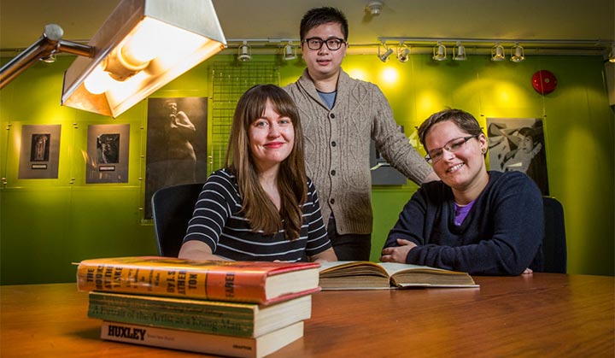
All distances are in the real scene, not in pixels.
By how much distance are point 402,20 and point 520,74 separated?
1421 millimetres

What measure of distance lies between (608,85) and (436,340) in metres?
4.79

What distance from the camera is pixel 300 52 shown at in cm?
405

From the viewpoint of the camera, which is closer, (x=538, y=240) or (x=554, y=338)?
(x=554, y=338)

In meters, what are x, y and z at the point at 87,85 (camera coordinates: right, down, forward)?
(-0.32, -0.14, 0.64)

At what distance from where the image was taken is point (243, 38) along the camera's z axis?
12.7ft

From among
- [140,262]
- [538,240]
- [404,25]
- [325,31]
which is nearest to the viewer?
[140,262]

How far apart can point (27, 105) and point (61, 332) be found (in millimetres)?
4244

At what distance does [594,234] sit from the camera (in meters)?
4.04

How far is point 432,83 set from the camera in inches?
160

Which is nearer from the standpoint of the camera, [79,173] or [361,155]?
[361,155]

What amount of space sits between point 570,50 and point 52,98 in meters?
4.91

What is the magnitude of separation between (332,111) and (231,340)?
1.51 m

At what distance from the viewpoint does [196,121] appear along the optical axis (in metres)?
3.92

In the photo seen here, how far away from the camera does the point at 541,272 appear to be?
4.57 ft

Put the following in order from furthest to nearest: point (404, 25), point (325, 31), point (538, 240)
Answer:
point (404, 25) > point (325, 31) > point (538, 240)

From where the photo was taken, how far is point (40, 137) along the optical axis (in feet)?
13.0

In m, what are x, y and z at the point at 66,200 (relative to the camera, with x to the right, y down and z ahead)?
(-2.14, 0.19, 3.85)

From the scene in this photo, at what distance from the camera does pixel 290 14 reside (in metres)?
3.47

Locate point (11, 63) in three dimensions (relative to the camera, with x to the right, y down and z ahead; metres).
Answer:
(-0.31, -0.12, 0.46)

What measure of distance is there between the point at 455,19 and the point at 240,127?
2864 mm

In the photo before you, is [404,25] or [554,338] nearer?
[554,338]

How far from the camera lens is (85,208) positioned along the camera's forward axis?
3840mm
